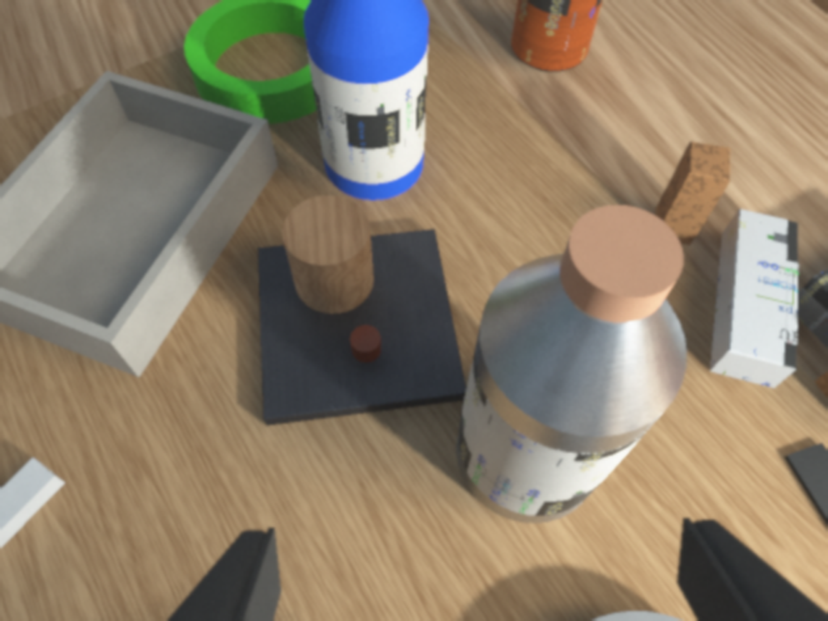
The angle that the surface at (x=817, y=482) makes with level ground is 1°.
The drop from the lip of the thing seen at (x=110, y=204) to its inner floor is 0.032 m.
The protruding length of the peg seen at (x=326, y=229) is 0.044 m.
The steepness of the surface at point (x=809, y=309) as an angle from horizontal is 90°.
